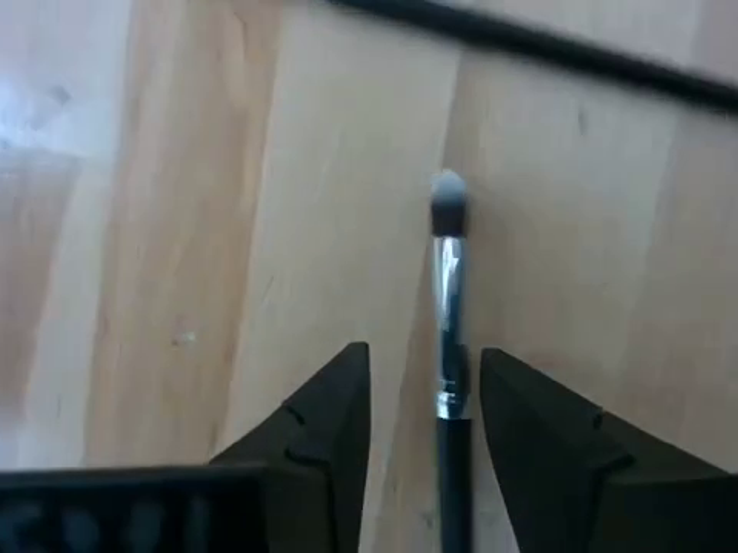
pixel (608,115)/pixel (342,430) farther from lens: pixel (608,115)
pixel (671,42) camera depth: 10.0 cm
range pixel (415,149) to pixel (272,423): 7.1 cm
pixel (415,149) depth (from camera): 11.5 cm
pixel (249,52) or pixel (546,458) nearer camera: pixel (546,458)
